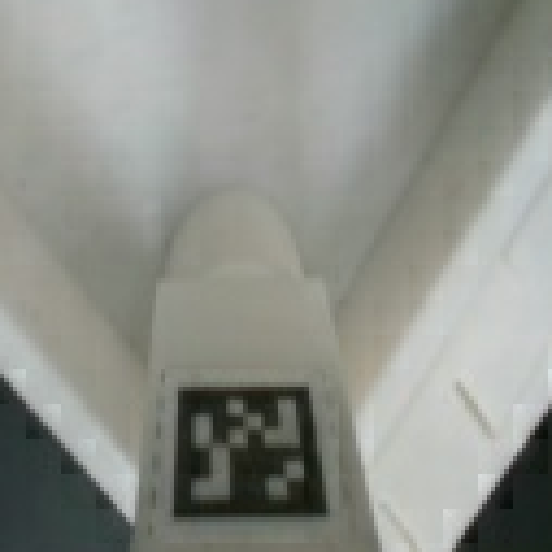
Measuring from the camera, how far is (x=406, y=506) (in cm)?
14.2

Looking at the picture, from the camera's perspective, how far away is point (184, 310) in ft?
0.331

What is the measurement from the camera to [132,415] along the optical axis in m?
0.143

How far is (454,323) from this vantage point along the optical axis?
135mm

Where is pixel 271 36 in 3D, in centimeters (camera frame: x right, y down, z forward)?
(-0.1, -2.8, 14.5)

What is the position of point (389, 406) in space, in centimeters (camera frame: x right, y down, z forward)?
(2.2, 1.4, 13.7)

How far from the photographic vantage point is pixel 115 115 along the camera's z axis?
144 mm

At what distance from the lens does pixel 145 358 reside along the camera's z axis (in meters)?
0.158

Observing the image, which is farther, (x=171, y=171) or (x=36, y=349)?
(x=171, y=171)

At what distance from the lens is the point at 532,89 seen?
0.133 metres

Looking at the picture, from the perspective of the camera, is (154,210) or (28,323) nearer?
(28,323)

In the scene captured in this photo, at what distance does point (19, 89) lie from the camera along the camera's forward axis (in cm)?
14.1

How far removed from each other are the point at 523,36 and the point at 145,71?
0.247ft

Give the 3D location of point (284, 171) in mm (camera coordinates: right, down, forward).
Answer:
(2, -13, 151)

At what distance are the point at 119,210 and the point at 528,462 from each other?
107 mm

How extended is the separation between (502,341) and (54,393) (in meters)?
0.086

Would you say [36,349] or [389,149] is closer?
[36,349]

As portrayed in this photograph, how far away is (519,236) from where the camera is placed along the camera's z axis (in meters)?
0.132

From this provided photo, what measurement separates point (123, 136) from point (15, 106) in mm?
23

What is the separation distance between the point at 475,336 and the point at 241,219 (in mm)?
49

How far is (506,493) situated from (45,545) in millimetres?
117
